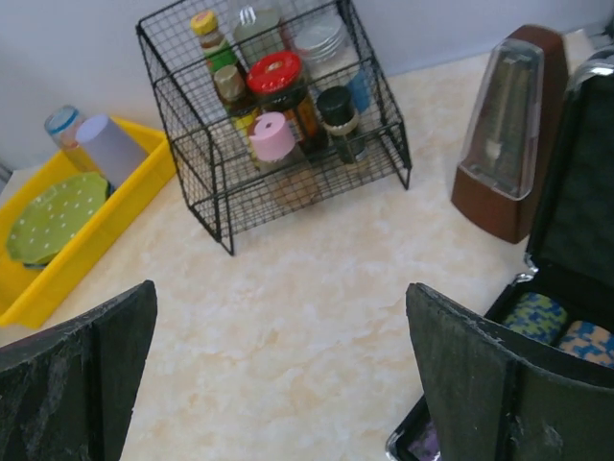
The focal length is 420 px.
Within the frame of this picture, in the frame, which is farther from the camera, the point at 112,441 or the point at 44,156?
the point at 44,156

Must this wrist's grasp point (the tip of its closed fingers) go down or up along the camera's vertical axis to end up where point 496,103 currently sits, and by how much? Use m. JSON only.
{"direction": "up", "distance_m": 0.133}

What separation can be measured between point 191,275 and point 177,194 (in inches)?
6.72

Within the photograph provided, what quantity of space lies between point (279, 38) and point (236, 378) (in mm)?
398

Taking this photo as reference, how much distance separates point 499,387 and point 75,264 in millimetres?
647

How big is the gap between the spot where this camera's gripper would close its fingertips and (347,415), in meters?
0.302

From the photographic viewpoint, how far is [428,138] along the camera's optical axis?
22.55 inches

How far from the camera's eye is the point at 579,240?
33.4 cm

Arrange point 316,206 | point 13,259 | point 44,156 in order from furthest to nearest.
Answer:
point 44,156 → point 13,259 → point 316,206

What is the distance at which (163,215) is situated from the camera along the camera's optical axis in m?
0.653

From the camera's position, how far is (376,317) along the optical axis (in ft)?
1.472

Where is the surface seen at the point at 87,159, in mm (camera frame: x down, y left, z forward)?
(-124, 385, 710)

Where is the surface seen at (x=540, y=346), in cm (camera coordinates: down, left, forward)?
(2.5, -5.1, 9.2)

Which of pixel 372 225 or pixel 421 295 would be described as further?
pixel 372 225

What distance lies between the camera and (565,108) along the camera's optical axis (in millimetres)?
261

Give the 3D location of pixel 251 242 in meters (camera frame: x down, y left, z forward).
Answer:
(0.016, 0.076, 0.563)

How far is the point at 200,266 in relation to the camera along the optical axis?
568mm

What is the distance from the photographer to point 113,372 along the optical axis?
108 mm

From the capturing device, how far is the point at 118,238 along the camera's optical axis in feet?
2.143

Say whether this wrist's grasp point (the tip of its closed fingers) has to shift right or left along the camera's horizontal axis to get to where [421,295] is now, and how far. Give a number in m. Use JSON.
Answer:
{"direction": "right", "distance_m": 0.046}

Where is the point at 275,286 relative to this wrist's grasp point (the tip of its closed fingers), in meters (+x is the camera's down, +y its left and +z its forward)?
(0.048, 0.029, 0.362)

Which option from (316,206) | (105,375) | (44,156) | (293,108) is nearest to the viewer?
(105,375)

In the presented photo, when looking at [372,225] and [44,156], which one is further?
[44,156]

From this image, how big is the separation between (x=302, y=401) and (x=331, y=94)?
0.330 meters

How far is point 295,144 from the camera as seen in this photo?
47.9 cm

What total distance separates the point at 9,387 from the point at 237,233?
1.696ft

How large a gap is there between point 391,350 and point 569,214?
0.203 metres
